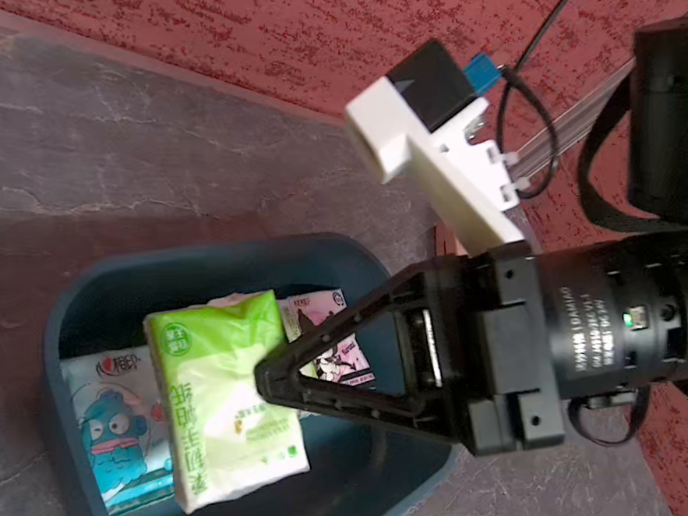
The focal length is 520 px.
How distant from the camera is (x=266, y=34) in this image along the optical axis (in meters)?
0.492

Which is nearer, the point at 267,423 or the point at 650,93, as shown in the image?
the point at 650,93

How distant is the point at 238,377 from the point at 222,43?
337 millimetres

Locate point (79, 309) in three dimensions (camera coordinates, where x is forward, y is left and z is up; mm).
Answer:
(236, 124, -23)

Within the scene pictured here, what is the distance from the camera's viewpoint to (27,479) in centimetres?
22.5

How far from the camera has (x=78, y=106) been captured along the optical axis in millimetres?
354

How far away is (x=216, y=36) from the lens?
473 mm

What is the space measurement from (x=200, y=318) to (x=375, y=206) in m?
0.319

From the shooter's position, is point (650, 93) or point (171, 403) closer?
point (650, 93)

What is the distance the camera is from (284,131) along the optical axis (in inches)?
19.85

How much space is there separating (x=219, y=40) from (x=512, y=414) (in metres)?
0.413

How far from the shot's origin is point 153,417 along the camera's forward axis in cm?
24.3

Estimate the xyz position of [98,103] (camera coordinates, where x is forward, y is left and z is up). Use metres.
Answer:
(0.368, 0.174, 0.101)

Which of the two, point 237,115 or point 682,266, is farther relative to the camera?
point 237,115

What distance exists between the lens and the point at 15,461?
0.225 meters

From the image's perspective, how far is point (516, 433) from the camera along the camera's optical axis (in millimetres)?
176

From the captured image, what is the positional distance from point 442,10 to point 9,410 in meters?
0.503
